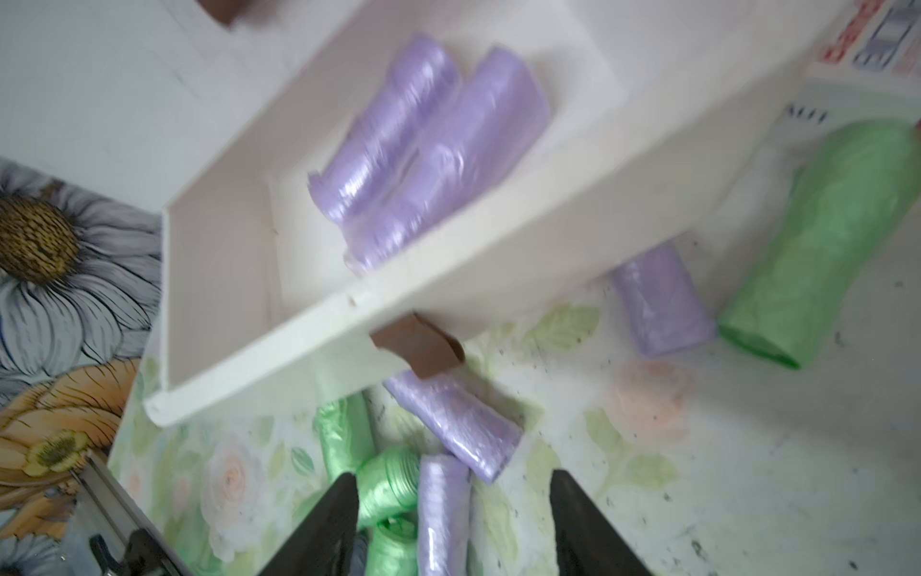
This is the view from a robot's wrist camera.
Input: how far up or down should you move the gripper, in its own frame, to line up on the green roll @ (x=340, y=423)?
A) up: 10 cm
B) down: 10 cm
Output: B) down: 10 cm
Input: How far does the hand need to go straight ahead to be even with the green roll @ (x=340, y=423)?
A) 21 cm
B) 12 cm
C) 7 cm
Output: B) 12 cm
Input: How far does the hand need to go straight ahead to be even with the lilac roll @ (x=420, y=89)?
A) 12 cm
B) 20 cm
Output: A) 12 cm
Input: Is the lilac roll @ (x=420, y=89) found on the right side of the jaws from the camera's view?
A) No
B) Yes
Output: A) No
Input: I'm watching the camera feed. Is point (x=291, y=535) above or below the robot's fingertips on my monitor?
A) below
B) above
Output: A) below
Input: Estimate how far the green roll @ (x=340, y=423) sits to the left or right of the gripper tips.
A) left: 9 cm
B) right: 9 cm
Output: A) left: 9 cm
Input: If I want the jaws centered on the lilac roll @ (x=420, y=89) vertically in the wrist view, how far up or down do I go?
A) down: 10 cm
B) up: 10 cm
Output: B) up: 10 cm
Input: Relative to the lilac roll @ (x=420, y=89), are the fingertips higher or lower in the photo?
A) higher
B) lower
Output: B) lower
